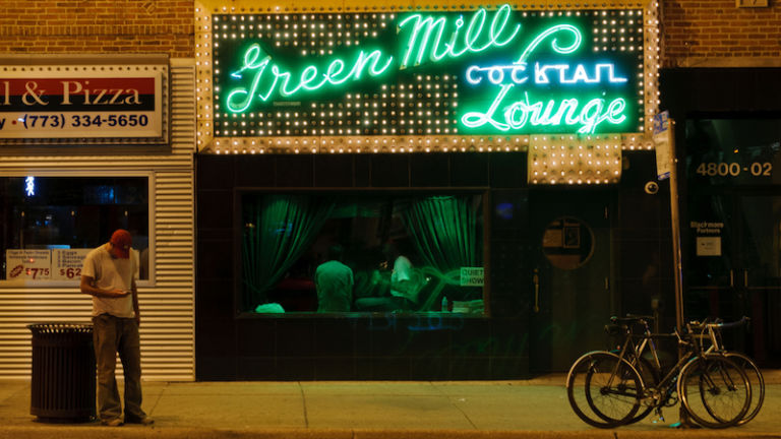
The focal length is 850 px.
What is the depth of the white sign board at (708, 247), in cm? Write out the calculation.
Edge pixels: (695, 246), (721, 246)
True size ≈ 32.8 cm
Size in the image = 721 - 695 = 26 px
Depth = focal length · true size / size in the image = 850 · 32.8 / 26 = 1072.3 cm
